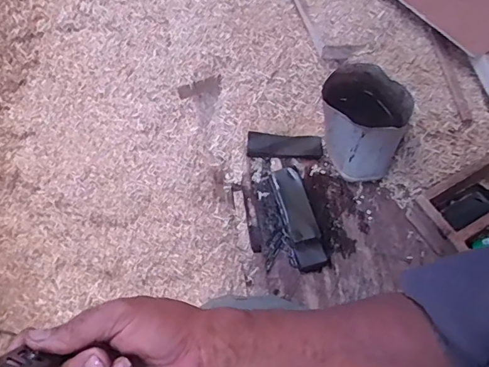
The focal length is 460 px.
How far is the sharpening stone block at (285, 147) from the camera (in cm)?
95.8
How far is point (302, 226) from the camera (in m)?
0.835
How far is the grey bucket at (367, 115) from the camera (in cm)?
90.1
